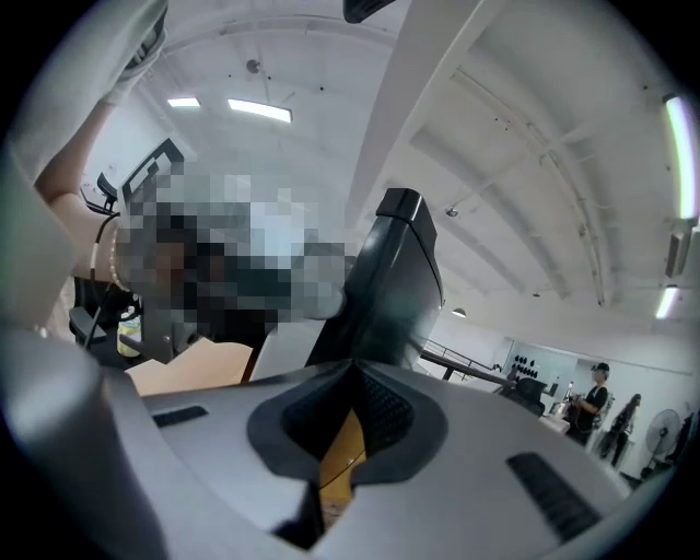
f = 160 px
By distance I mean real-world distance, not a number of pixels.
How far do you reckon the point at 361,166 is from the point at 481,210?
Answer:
2.77 m.
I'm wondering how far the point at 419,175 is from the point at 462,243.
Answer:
2.29 m.
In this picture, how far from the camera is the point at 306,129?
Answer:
2.55 m.
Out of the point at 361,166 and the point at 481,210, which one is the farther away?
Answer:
The point at 481,210.
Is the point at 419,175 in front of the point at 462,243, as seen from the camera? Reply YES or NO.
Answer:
YES.
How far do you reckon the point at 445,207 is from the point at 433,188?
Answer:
0.54 m.
